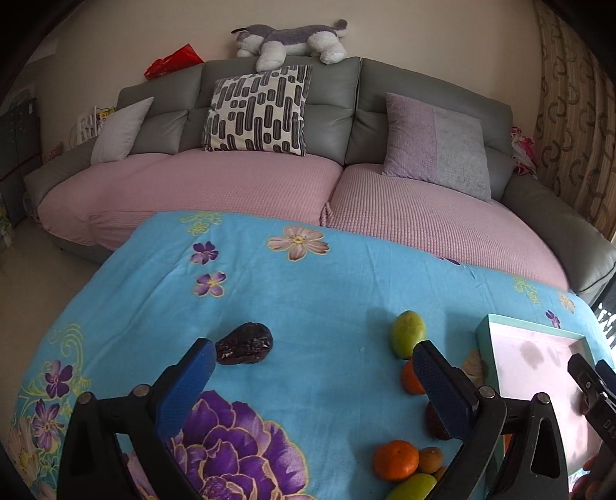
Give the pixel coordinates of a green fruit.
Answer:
(414, 486)

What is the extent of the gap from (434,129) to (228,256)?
74.5 centimetres

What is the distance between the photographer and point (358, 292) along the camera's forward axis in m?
0.28

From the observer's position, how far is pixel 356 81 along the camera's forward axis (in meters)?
0.76

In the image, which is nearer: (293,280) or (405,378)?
(405,378)

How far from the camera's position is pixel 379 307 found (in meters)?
0.26

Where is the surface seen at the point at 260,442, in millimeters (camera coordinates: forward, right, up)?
(143, -40, -131)

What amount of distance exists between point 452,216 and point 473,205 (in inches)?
6.28

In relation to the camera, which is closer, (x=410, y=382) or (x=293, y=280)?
(x=410, y=382)

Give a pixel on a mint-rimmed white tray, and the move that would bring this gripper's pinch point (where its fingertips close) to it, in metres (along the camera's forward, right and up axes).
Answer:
[486,331], offset (0.081, 0.201, -0.035)

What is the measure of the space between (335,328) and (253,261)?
0.14 metres

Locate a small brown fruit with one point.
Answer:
[429,460]

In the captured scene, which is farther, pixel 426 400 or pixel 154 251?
pixel 154 251

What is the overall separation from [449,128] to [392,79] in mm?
354

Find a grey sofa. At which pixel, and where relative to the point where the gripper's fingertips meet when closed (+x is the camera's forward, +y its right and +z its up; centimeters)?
[327, 115], offset (63.7, 5.9, 63.8)

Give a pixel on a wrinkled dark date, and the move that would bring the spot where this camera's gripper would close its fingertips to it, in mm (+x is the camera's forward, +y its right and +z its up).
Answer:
(244, 347), offset (60, -58, -31)

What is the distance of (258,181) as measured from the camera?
51.4 cm

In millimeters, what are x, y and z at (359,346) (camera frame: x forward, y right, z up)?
(224, 47, -75)

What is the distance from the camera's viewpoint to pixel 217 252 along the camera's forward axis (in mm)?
303

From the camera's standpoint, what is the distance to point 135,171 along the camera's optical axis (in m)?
0.61

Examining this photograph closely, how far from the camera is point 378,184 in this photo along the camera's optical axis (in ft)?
1.87

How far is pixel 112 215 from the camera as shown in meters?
0.48
